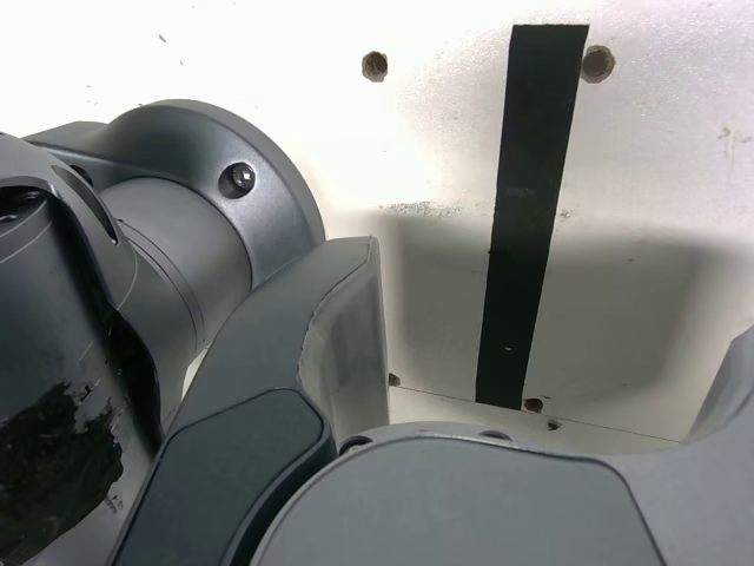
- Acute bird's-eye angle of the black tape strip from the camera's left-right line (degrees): 87
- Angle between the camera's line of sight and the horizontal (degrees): 53
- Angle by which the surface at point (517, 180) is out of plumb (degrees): 89
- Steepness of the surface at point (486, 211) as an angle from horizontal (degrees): 0
